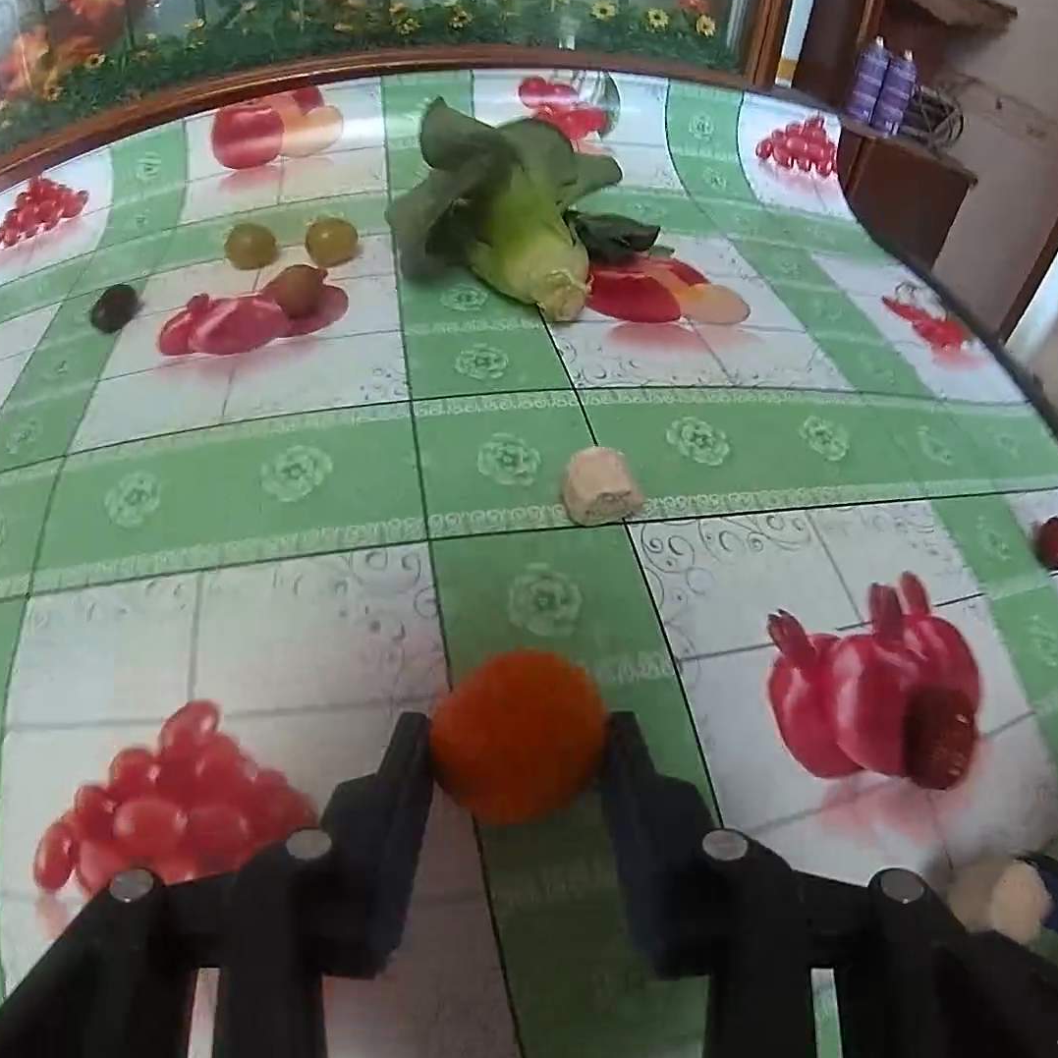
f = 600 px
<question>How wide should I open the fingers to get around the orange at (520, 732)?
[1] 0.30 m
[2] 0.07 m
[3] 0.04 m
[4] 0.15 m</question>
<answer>3</answer>
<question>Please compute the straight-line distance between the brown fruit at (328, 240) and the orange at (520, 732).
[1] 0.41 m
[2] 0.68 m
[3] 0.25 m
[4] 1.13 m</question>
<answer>3</answer>
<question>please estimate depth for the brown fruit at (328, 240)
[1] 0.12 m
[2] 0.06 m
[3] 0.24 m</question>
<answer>3</answer>
